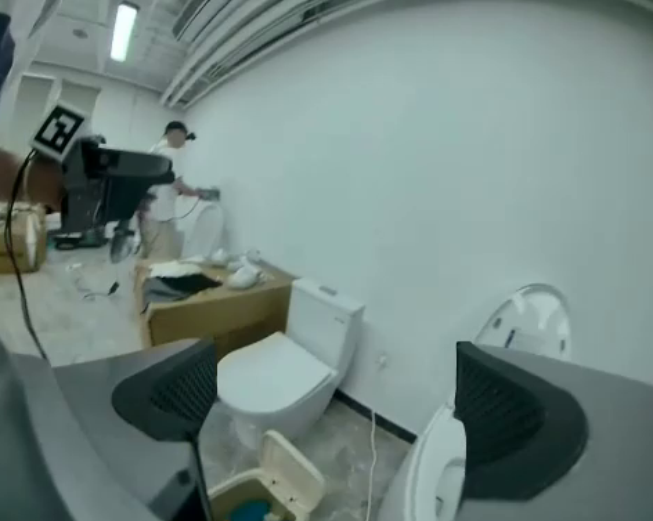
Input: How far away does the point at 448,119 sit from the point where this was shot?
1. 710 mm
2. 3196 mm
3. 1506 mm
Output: 1
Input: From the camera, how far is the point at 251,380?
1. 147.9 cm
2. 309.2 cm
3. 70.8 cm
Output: 3
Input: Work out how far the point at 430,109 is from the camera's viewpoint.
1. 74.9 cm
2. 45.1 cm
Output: 1
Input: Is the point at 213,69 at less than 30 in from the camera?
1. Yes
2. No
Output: 2
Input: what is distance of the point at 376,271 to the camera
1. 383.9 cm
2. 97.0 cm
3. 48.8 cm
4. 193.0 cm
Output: 2
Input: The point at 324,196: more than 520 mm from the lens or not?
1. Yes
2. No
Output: 1
